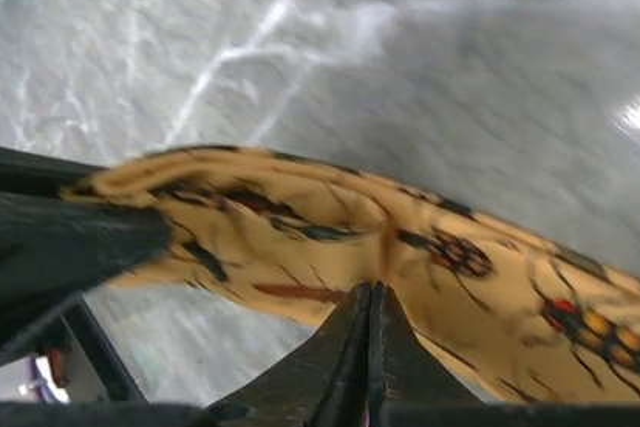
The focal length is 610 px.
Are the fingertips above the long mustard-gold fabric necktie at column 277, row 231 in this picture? no
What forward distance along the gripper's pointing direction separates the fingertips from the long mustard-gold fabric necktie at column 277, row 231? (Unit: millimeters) ~12 mm
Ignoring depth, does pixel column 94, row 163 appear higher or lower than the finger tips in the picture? higher
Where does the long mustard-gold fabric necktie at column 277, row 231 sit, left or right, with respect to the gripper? left
